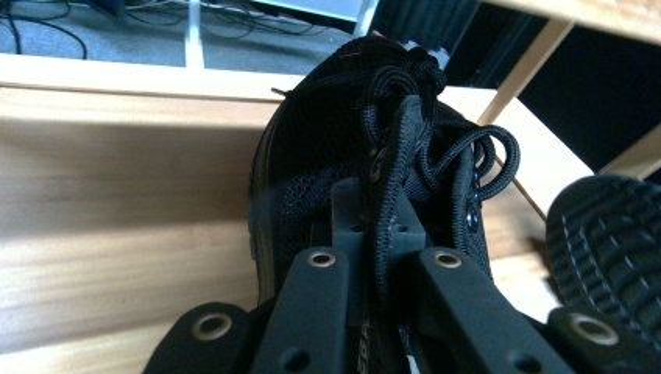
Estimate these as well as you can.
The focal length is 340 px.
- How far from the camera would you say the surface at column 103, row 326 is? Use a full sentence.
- The range from the camera to the surface at column 103, row 326 is 160 millimeters.
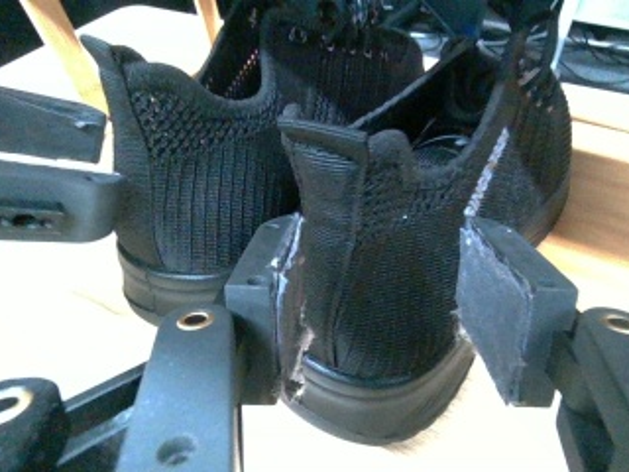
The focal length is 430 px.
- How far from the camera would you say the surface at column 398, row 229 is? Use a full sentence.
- The range from the camera to the surface at column 398, row 229 is 128 millimeters.
